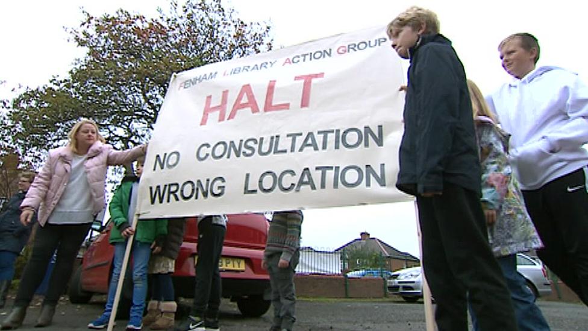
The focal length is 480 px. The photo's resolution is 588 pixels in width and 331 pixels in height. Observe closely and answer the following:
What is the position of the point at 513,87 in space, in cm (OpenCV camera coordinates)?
(143, -50, 310)

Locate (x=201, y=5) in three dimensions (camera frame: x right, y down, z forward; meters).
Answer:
(-3.04, -5.27, 15.70)

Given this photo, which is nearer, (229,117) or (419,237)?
(419,237)

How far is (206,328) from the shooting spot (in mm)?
4254

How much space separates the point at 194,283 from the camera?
4.76 meters

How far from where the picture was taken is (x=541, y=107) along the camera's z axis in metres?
2.85

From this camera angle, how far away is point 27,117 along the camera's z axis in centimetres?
1359

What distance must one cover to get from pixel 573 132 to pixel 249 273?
357 cm

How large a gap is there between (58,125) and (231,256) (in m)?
10.6

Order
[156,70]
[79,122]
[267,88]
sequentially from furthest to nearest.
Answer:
[156,70]
[79,122]
[267,88]

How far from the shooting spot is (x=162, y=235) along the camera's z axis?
4.45 metres

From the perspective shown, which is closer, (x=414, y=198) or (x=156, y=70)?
(x=414, y=198)

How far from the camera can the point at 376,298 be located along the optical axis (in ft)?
55.6

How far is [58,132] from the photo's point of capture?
1374 cm

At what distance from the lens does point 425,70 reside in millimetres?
2266

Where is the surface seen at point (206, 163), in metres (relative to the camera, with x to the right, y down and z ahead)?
(-0.68, -0.01, 3.75)

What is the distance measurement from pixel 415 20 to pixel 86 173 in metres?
3.46

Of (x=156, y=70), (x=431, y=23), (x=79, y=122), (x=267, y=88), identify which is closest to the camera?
(x=431, y=23)

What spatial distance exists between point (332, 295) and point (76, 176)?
40.4 ft

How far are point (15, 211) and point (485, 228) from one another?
21.6 ft

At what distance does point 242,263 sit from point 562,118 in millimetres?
3532

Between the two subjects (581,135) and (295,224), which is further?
(295,224)

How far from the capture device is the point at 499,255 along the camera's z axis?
254 cm
